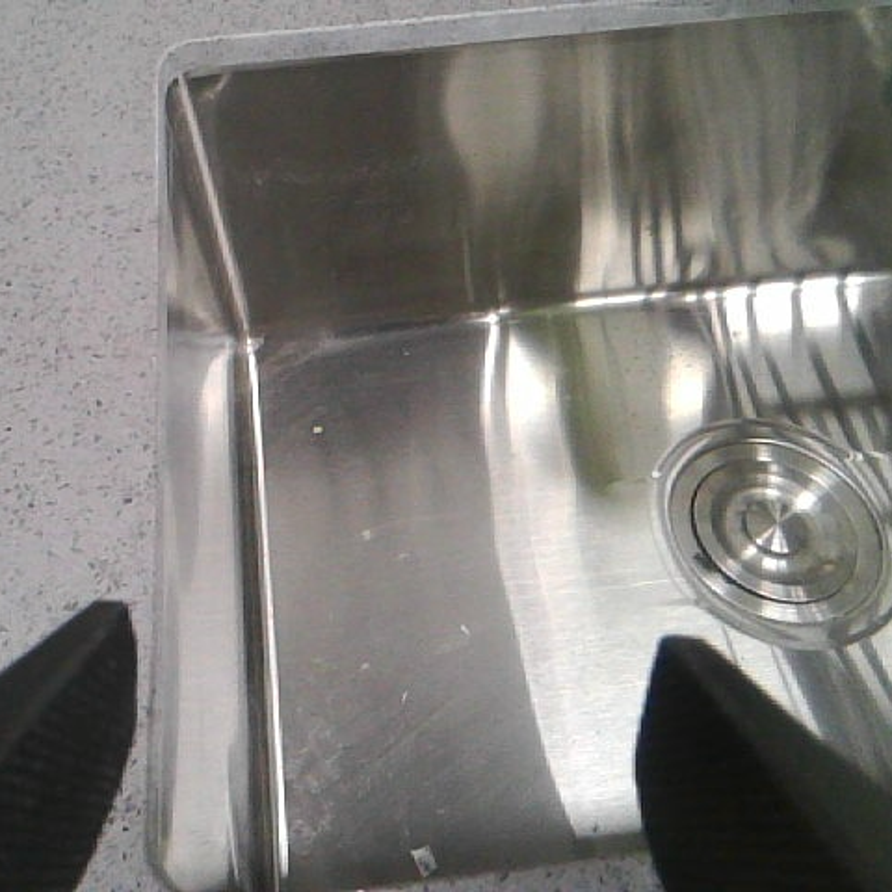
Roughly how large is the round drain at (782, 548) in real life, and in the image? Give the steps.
Real span ≈ 13.1 cm
Opposite edges: (718, 426), (832, 641)
Apparent span = √((832 - 718)² + (641 - 426)²) = 243 px
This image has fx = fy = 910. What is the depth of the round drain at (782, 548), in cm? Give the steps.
Depth = focal length · real span / apparent span = 910 · 13.1 / 243 = 49.1 cm
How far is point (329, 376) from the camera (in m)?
0.554
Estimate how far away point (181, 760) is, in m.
0.278
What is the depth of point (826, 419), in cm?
54.5
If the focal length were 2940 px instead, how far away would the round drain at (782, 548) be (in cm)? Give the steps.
Depth = focal length · real span / apparent span = 2940 · 13.1 / 243 = 158.5 cm
